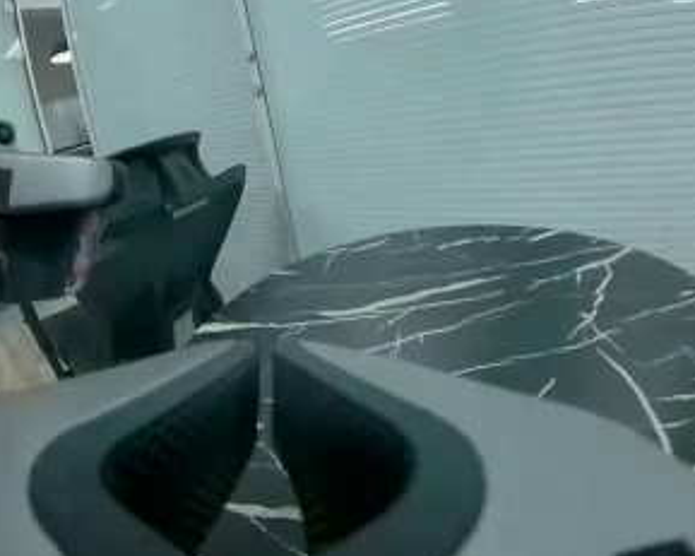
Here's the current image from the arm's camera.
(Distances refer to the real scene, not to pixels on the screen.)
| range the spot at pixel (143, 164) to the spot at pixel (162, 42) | 65.0 cm |
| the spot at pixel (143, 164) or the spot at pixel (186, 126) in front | the spot at pixel (143, 164) |
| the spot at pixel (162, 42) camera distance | 90.0 cm |
